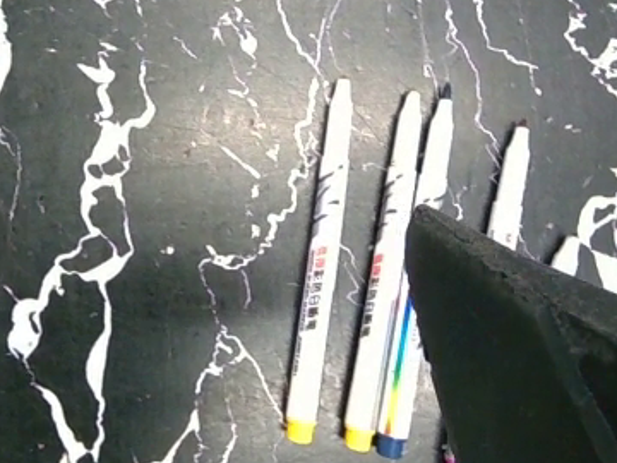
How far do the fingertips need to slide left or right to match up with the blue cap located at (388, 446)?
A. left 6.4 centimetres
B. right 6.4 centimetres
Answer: B
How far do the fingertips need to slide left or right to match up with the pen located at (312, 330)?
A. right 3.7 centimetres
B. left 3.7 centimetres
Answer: A
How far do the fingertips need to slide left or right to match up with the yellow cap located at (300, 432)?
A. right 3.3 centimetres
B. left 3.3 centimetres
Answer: A
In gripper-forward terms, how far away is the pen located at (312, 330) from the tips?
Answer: 1.6 centimetres.
